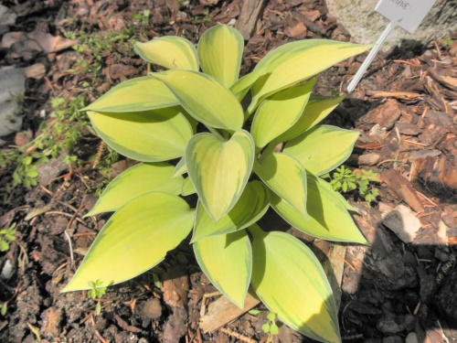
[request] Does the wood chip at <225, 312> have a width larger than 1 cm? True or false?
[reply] True.
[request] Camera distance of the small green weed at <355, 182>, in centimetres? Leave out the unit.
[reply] 48
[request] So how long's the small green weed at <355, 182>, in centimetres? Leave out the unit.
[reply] 5
